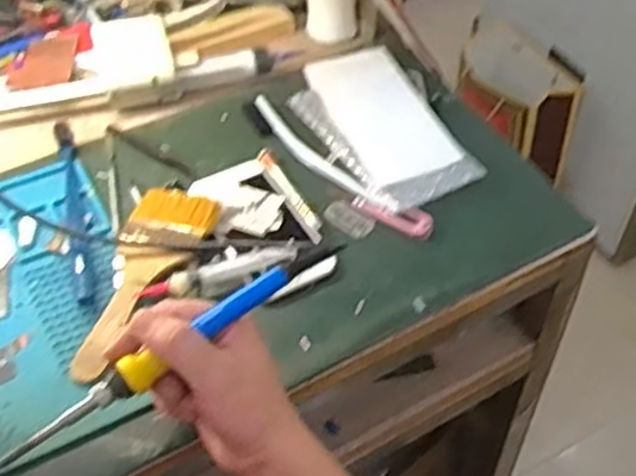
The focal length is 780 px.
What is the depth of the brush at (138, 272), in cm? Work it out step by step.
Edges: (208, 198), (69, 375)
Real size parallel to the image plane ~ 16.3 cm
Apparent size = sqrt((208 - 69)**2 + (375 - 198)**2) = 225 px
Distance = focal length * real size / apparent size = 780 * 16.3 / 225 = 56.5 cm
